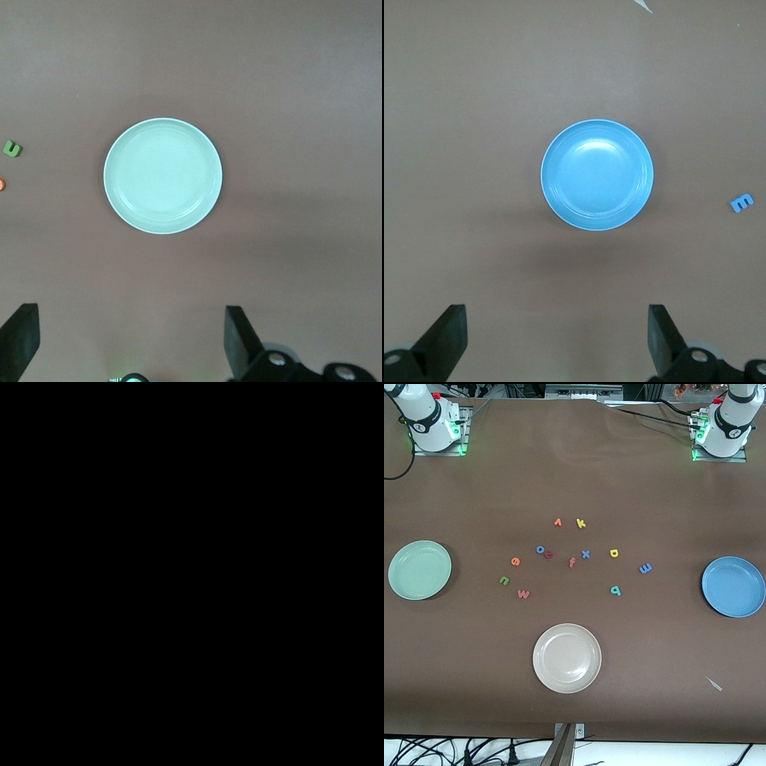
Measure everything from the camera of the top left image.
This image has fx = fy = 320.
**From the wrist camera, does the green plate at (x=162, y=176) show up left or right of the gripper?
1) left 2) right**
2

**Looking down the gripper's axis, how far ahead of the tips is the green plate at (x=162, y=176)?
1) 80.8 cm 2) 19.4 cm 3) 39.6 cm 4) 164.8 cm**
3

